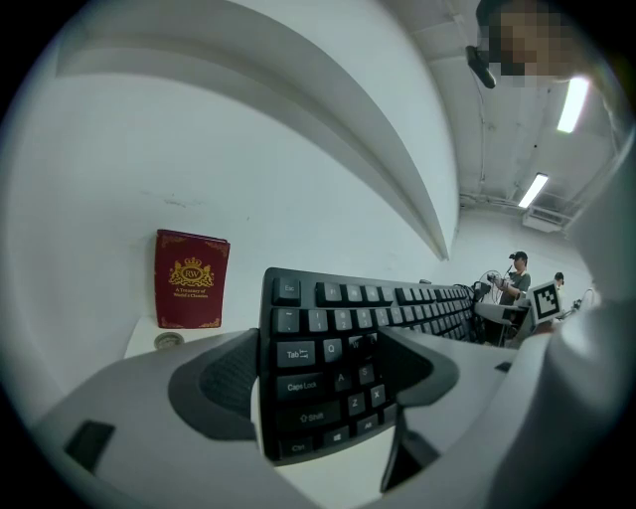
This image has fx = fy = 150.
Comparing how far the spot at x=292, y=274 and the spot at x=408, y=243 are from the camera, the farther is the spot at x=408, y=243.
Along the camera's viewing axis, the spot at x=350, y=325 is 107 mm out.
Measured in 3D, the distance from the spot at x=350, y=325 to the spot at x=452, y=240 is 3825 mm.
